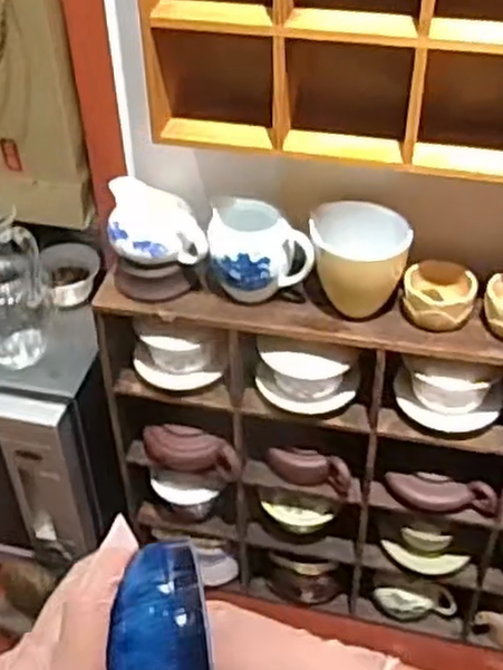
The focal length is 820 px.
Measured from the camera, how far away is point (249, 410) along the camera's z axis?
78.6cm

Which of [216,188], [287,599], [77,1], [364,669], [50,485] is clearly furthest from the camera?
[287,599]

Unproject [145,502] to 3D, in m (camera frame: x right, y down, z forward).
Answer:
(-0.120, 0.187, 0.948)

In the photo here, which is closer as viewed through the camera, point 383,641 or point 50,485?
point 50,485

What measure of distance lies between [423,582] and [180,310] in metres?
0.438

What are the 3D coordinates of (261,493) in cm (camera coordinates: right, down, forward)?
(1.0, 16.8, 89.8)

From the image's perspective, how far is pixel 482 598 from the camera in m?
0.902

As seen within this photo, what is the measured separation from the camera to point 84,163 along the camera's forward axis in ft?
2.473

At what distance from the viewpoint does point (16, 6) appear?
64.2cm

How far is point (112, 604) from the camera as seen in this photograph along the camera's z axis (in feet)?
1.176

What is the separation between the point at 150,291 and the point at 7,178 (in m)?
0.186

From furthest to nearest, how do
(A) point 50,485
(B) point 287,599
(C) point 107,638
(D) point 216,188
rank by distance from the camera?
(B) point 287,599 > (A) point 50,485 > (D) point 216,188 > (C) point 107,638

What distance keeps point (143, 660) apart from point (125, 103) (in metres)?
0.495

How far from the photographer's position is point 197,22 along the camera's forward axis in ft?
1.880

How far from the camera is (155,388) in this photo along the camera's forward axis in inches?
31.79

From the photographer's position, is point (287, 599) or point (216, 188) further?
point (287, 599)

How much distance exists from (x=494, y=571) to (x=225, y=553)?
0.297 meters

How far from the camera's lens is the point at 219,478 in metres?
0.871

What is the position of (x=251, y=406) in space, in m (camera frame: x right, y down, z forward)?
(0.000, 0.066, 0.784)

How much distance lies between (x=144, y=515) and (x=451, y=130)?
0.560 m

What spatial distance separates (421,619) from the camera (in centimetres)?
96.5

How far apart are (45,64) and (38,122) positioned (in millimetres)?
60

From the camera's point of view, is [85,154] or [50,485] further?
[50,485]
